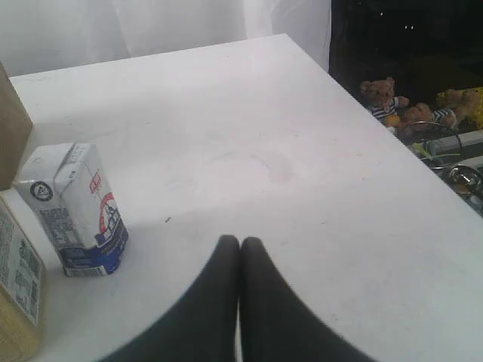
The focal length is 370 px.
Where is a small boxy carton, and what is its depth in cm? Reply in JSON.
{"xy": [76, 207], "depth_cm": 26.5}
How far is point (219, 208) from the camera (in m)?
0.356
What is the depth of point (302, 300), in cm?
27.2
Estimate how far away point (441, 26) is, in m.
1.890
